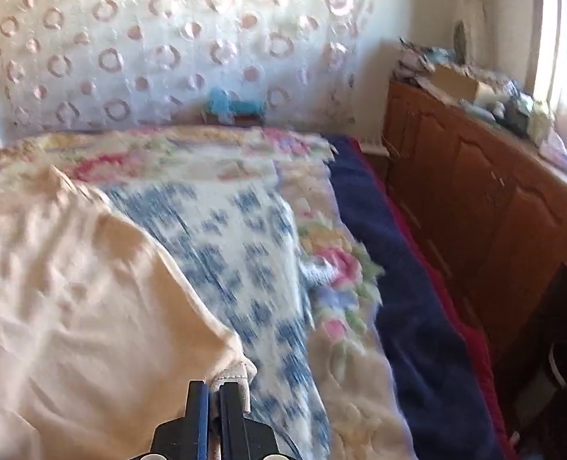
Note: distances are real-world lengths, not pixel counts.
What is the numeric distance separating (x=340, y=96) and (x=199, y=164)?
1.17 meters

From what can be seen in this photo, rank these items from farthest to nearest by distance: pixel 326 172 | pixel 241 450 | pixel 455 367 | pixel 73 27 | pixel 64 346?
1. pixel 73 27
2. pixel 326 172
3. pixel 455 367
4. pixel 64 346
5. pixel 241 450

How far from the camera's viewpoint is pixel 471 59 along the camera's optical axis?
1.53 m

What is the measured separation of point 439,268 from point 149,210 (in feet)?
4.62

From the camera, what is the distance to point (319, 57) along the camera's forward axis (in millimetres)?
1811

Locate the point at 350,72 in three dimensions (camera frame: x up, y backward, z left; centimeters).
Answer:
(87.5, -187.9, -39.9)

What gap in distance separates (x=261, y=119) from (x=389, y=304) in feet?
4.53

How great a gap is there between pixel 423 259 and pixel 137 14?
5.877 ft

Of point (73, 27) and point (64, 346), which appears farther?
point (73, 27)

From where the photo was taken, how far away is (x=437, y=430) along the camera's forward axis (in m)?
0.44

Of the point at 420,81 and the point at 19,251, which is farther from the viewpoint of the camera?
the point at 420,81

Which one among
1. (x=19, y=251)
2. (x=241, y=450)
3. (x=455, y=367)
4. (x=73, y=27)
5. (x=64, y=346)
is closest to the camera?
(x=241, y=450)

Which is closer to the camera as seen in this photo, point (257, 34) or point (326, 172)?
point (326, 172)

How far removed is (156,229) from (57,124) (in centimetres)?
205.6

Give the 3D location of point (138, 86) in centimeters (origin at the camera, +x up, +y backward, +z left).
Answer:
(83.2, -181.4, 74.8)

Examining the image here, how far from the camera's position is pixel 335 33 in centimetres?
173.7

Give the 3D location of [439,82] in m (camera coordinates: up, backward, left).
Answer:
(0.700, -1.483, -0.733)

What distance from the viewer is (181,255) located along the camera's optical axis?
274 mm

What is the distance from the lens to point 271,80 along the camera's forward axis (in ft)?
6.17

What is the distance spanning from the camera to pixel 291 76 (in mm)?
1874

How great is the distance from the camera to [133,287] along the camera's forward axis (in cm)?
23.2

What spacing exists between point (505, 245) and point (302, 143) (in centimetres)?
78.5

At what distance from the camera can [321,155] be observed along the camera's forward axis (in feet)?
4.05
